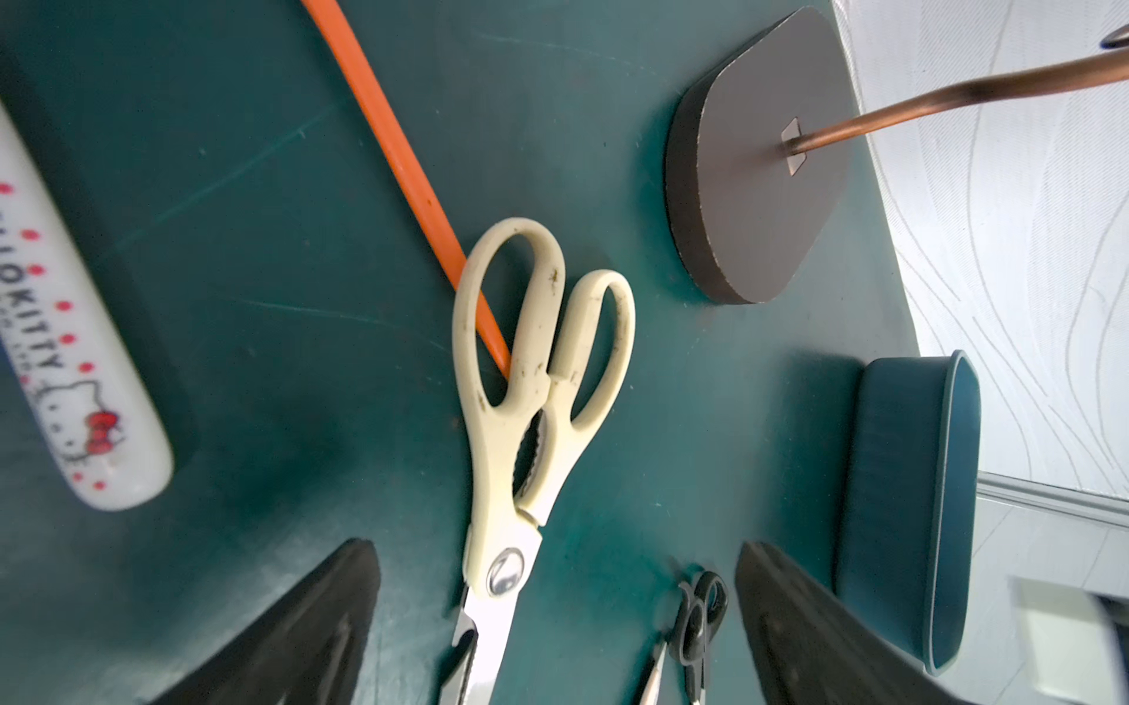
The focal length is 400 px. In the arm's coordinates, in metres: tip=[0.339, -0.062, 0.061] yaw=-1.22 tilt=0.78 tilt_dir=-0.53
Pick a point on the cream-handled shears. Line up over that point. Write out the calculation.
Cream-handled shears: at (490, 452)
Where the gripper would land: (483, 510)
Error right in the picture ≈ 0.001 m
Error up in the picture ≈ 0.018 m
Picture right, in the arm's axes = (cos(yaw), sin(yaw)) = (cos(-1.22), sin(-1.22)) = (0.344, -0.939)
Picture up, in the arm's axes = (-sin(yaw), cos(yaw)) = (0.939, 0.344)
Move = error right × picture right + error up × picture up = 0.001 × (0.344, -0.939) + 0.018 × (0.939, 0.344) = (0.017, 0.005) m
Goal = tip + move = (0.339, -0.062) + (0.017, 0.005) = (0.356, -0.057) m
Length of the move = √(0.017² + 0.005²) = 0.018 m
Lined up to begin with (within 0.02 m)? 0.018 < 0.02, so yes
